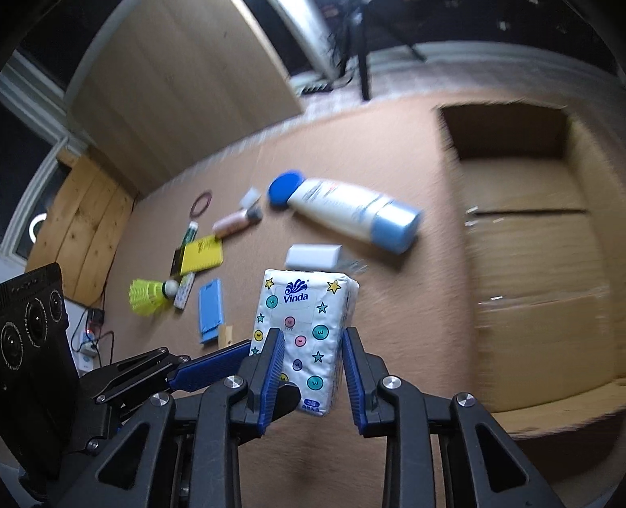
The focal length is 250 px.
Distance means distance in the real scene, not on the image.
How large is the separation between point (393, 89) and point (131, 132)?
0.590m

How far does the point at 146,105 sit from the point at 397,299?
1.971 ft

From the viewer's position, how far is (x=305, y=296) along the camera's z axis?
0.119 m

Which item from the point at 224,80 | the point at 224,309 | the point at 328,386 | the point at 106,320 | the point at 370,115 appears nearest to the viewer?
the point at 328,386

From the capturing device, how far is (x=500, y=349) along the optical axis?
0.136m

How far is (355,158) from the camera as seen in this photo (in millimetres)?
284

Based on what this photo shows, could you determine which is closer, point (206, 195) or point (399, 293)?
point (399, 293)

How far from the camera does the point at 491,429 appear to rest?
45 millimetres

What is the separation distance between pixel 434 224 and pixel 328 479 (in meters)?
0.244

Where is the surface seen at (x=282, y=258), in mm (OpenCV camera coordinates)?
(-32, 4, 265)

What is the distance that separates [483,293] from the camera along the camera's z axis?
0.160m

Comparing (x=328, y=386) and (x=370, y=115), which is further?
(x=370, y=115)

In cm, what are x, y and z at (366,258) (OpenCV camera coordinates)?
(4.8, 0.4, 22.1)

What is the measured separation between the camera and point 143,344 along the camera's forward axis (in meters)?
0.321

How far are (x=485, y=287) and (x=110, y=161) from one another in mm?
879

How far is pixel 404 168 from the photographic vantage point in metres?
0.247

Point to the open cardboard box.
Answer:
(532, 241)

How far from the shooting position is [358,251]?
0.228 metres
